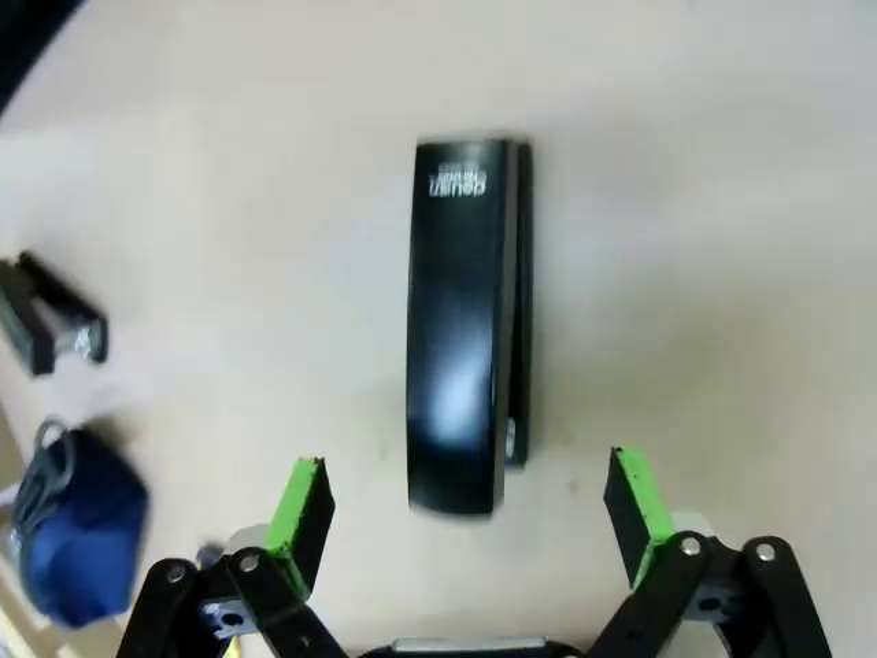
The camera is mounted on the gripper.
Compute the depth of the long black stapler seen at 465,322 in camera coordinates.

About 13.7cm

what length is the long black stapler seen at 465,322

About 11.1cm

